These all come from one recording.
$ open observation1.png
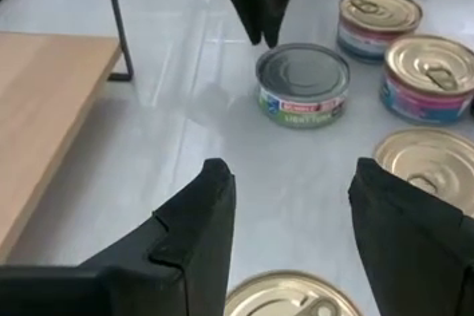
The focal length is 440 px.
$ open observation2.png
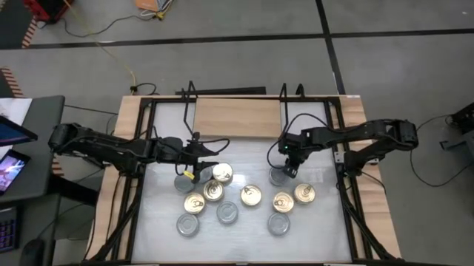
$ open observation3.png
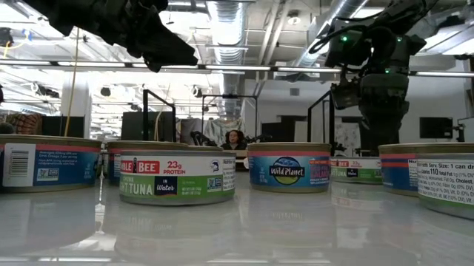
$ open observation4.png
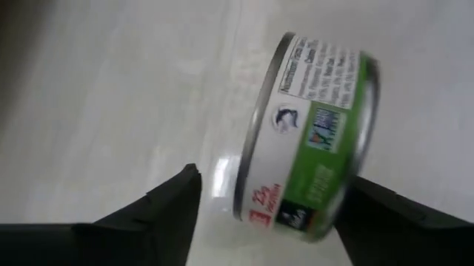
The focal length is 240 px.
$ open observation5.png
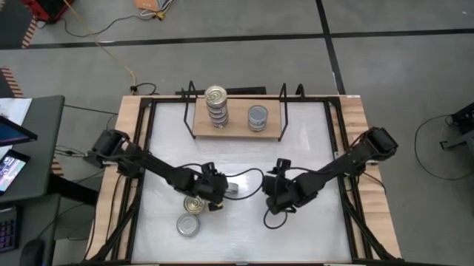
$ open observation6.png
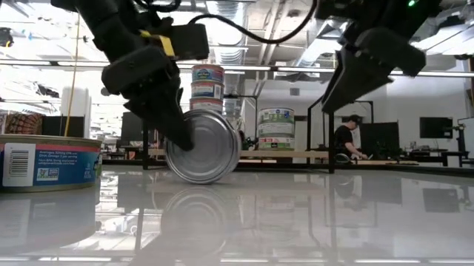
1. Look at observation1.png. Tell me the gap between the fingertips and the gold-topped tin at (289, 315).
approximately 14.6 cm
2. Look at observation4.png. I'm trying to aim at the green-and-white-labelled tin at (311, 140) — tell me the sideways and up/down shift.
1.1 cm to the right; 3.0 cm up
